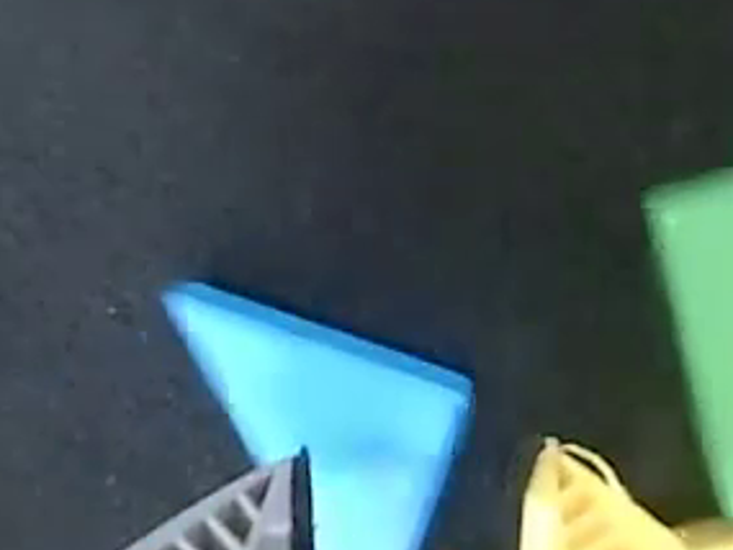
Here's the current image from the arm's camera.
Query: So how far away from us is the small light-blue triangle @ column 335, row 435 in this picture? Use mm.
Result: ~124 mm
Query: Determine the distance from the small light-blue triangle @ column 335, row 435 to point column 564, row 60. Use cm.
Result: ~4.5 cm
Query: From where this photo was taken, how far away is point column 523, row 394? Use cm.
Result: ~12.4 cm
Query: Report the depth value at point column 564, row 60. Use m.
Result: ~0.115 m
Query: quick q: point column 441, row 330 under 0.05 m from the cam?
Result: no
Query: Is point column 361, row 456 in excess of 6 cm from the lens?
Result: yes
